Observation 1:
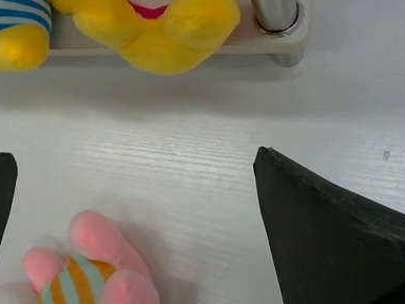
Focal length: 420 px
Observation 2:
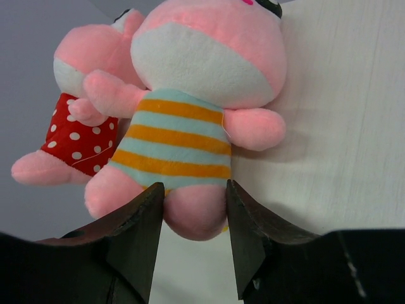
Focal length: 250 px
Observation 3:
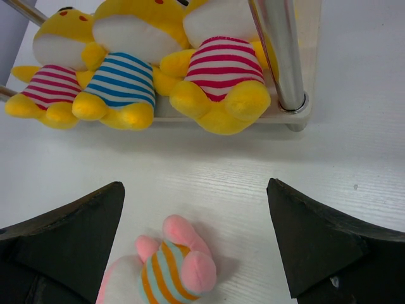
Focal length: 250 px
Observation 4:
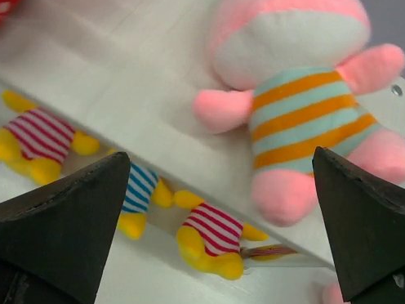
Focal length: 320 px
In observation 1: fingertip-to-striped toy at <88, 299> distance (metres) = 0.160
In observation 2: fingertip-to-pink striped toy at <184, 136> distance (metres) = 0.030
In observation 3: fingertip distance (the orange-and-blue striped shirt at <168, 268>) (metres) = 0.167
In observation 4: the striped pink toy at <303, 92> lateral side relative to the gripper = right
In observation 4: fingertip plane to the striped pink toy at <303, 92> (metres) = 0.056
